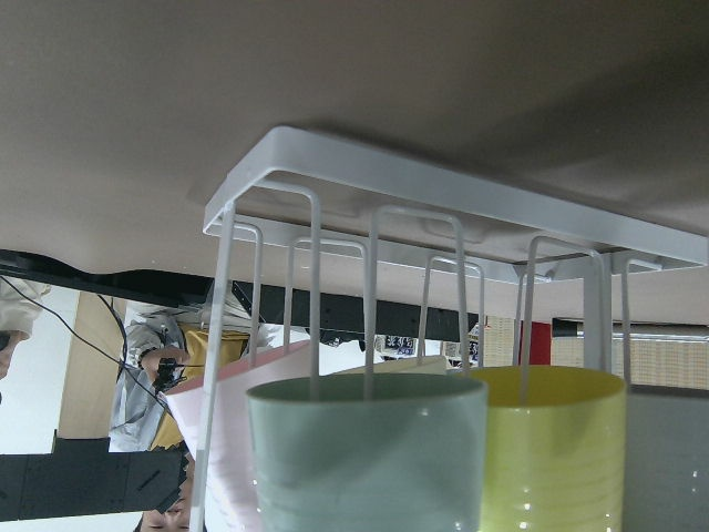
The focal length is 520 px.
Q: which of the surface at <582, 93> and the surface at <543, 191> does the camera see from farther away
Tell me briefly.
A: That would be the surface at <543, 191>.
Q: What distance is the surface at <665, 131> from the camera at, in cm? Tell me briefly.
A: I'd estimate 14.6 centimeters.
Q: Work out how far the surface at <628, 75> is from the camera's viewpoint. In cm, please. Tell me briefly.
A: Around 12.0 centimeters.
